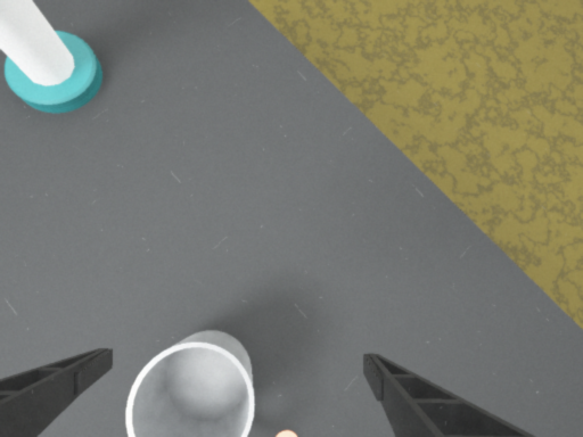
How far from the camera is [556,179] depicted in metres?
1.169

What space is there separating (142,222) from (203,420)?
201 millimetres

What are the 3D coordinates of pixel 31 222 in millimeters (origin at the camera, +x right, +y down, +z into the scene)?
(-260, 4, 351)

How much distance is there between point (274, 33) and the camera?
43.7cm

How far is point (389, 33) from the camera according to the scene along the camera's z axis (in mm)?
1222

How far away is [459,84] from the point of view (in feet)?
3.965

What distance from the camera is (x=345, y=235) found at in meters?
0.389

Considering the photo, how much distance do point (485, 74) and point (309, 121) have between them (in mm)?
1121

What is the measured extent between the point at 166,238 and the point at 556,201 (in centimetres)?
127.0

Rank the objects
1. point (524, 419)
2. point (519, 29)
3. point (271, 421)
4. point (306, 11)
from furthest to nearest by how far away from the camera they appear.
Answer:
point (519, 29) → point (306, 11) → point (524, 419) → point (271, 421)

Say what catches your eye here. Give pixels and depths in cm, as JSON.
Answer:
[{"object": "mug", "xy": [194, 390], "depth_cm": 33.1}]

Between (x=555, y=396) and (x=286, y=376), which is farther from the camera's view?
(x=555, y=396)

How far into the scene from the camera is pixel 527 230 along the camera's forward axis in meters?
1.112

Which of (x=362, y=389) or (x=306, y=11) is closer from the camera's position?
(x=362, y=389)

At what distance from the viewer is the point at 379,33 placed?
1.216 meters

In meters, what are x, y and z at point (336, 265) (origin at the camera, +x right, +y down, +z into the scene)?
(0.049, 0.051, 0.379)

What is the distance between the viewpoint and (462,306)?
0.386 metres

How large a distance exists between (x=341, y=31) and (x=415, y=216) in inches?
40.10
